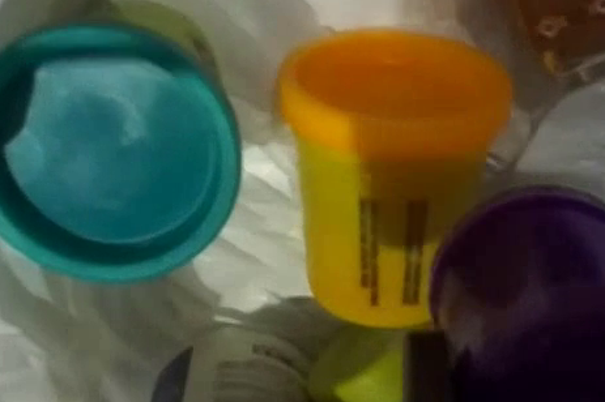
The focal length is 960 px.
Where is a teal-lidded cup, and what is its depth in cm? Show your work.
Position in the image: (101, 153)
Opposite edges: (91, 282), (119, 24)
Apparent size = √((119 − 91)² + (282 − 24)²) = 260 px
Actual size ≈ 5.0 cm
Depth = focal length × actual size ÷ apparent size = 960 × 5.0 ÷ 260 = 18.5 cm
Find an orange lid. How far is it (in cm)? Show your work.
Position in the image: (396, 97)
Opposite edges: (278, 94), (511, 94)
Apparent size = 511 − 278 = 233 px
Actual size ≈ 4.9 cm
Depth = focal length × actual size ÷ apparent size = 960 × 4.9 ÷ 233 = 20.2 cm
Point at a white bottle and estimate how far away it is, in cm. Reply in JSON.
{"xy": [241, 388], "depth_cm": 22.4}
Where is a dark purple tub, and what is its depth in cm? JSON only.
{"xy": [569, 308], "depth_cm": 14.5}
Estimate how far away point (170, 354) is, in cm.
24.9
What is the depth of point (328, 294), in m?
0.217
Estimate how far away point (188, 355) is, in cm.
24.0
